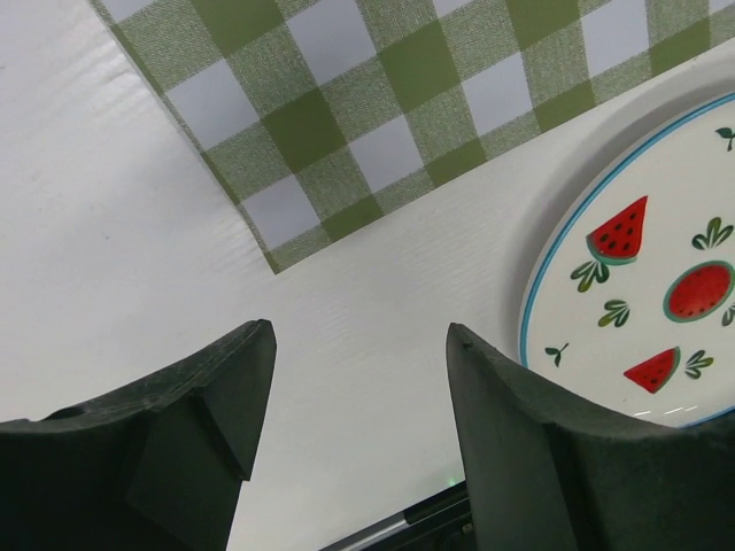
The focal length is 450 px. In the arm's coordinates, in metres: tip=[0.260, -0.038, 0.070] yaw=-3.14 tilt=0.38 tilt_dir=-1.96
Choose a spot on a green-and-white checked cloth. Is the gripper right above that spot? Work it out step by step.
Green-and-white checked cloth: at (327, 111)
Where the gripper would land: (338, 244)
Error right in the image ≈ -0.003 m
Error up in the image ≈ 0.058 m
Image right, in the arm's axes = (cos(yaw), sin(yaw)) = (cos(-3.14), sin(-3.14)) = (-1.000, -0.002)
Image up, in the arm's axes = (-sin(yaw), cos(yaw)) = (0.002, -1.000)
Move = error right · image right + error up · image up = -0.003 · (-1.000, -0.002) + 0.058 · (0.002, -1.000) = (0.003, -0.058) m
Goal = tip + move = (0.260, -0.038) + (0.003, -0.058) = (0.263, -0.096) m
Distance to move = √(0.003² + (-0.058)²) = 0.058 m
Lined up (within 0.02 m)? 0.058 ≥ 0.02, so no
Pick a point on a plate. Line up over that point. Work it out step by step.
Plate: at (628, 315)
Where the gripper would land: (338, 244)
Error right in the image ≈ 0.155 m
Error up in the image ≈ -0.048 m
Image right, in the arm's axes = (cos(yaw), sin(yaw)) = (cos(-3.14), sin(-3.14)) = (-1.000, -0.002)
Image up, in the arm's axes = (-sin(yaw), cos(yaw)) = (0.002, -1.000)
Move = error right · image right + error up · image up = 0.155 · (-1.000, -0.002) + (-0.048) · (0.002, -1.000) = (-0.155, 0.048) m
Goal = tip + move = (0.260, -0.038) + (-0.155, 0.048) = (0.105, 0.010) m
Distance to move = √((-0.155)² + 0.048²) = 0.162 m
Lined up before moving (within 0.02 m)? 0.162 ≥ 0.02, so no
